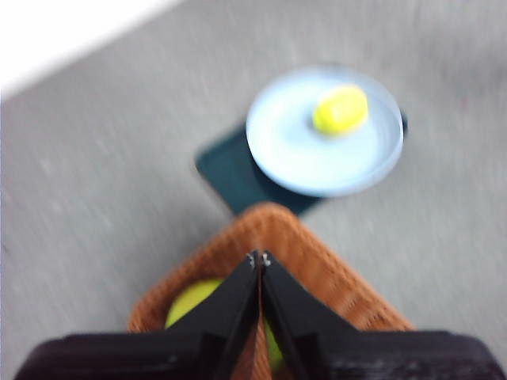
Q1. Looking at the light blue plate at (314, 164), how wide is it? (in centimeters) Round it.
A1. 21 cm.

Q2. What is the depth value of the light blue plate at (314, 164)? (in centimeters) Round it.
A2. 49 cm.

